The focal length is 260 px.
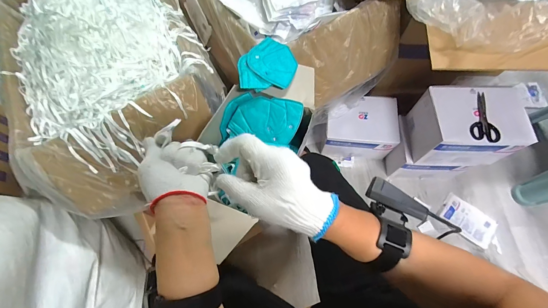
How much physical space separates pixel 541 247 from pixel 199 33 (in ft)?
4.806

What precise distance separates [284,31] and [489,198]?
106.0 cm

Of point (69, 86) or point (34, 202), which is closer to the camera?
point (69, 86)

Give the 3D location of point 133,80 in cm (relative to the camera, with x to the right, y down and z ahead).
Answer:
(-32.2, -17.1, 59.4)

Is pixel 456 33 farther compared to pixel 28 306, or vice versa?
pixel 456 33

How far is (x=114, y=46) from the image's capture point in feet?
1.853

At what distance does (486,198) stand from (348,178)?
1.812ft

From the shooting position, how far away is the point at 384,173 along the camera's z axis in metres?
1.108

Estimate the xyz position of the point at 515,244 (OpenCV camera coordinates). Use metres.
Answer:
(0.920, 0.346, 0.983)

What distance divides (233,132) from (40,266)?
0.532 m

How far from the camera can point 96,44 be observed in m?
0.536

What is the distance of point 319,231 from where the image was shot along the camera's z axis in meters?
0.290

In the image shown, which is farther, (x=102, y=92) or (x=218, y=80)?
(x=218, y=80)

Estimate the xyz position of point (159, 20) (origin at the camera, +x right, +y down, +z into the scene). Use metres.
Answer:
(-0.297, -0.347, 0.668)

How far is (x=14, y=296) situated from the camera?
481 mm

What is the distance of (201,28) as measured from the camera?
31.33 inches

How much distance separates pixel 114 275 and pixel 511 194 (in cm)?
149.6

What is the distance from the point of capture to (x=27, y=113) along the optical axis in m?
0.628

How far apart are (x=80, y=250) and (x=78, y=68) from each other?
1.534ft

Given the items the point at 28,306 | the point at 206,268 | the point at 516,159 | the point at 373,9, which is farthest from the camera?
the point at 516,159

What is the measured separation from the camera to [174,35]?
66.2 cm

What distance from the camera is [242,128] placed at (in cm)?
61.6

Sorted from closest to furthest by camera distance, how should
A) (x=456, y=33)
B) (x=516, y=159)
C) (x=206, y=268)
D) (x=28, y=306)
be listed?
(x=206, y=268)
(x=28, y=306)
(x=456, y=33)
(x=516, y=159)
